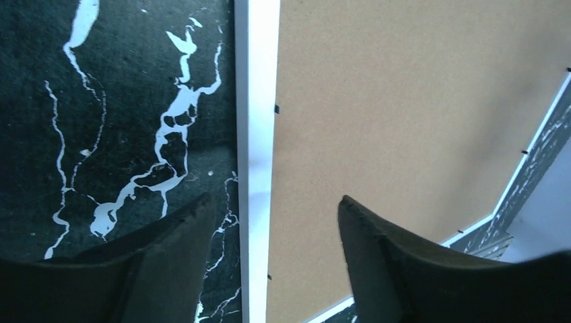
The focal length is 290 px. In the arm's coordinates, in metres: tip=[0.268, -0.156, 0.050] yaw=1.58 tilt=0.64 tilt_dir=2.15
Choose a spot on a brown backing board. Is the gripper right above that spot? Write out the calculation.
Brown backing board: at (419, 81)
Going straight down, the gripper lands at: (254, 177)
Offset right in the picture ≈ 0.136 m
Offset up in the picture ≈ 0.035 m
Picture right, in the arm's axes = (cos(yaw), sin(yaw)) = (cos(1.58), sin(1.58)) = (-0.009, 1.000)
Picture up, in the arm's axes = (-sin(yaw), cos(yaw)) = (-1.000, -0.009)
Move = offset right × picture right + offset up × picture up = 0.136 × (-0.009, 1.000) + 0.035 × (-1.000, -0.009) = (-0.036, 0.136) m
New position = tip + move = (0.268, -0.156) + (-0.036, 0.136) = (0.232, -0.020) m
Distance to move = √((-0.036)² + 0.136²) = 0.141 m
Lined up (within 0.02 m)? 0.141 ≥ 0.02, so no
